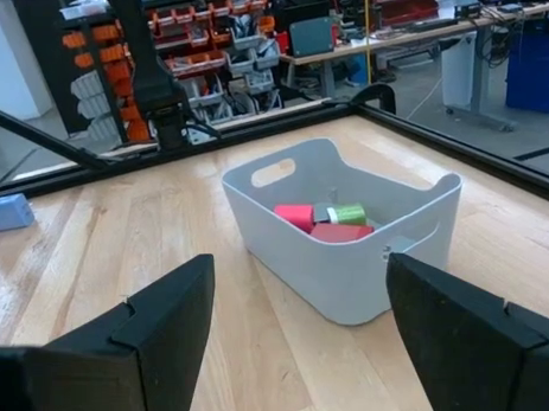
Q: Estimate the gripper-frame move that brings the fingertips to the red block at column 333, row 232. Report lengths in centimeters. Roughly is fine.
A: 5 to the right; 9 down; 23 forward
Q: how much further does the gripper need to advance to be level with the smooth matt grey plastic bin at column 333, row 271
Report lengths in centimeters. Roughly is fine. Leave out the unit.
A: 13
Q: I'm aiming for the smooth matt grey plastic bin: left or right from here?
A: right
